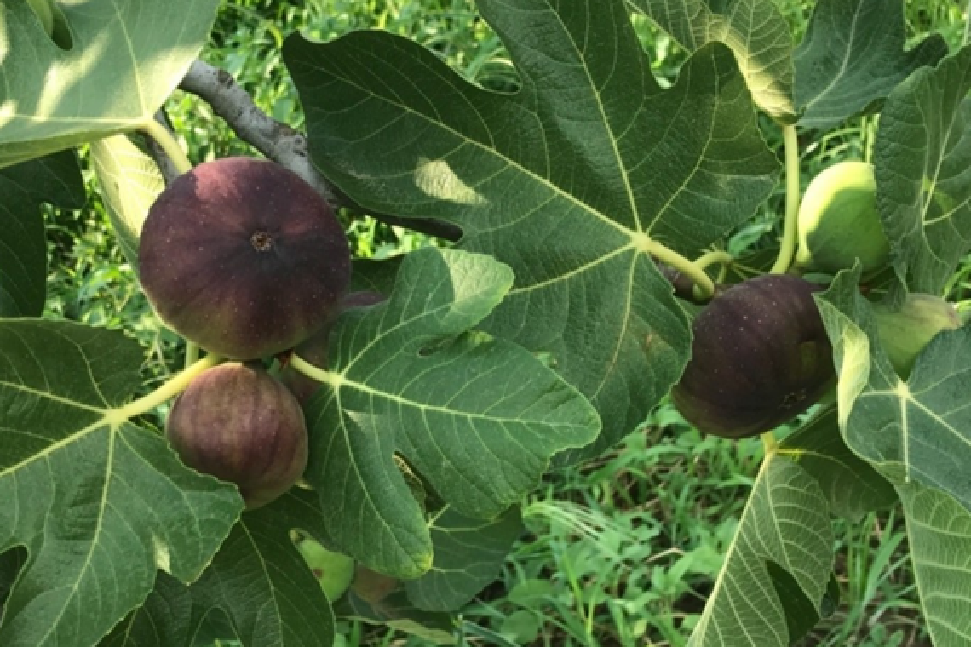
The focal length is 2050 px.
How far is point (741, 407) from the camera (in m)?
0.58
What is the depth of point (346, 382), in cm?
54.3
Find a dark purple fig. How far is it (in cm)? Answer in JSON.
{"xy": [244, 257], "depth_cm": 51.7}
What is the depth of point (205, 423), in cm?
52.5
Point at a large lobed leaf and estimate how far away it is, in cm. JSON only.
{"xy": [433, 412], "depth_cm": 52.9}
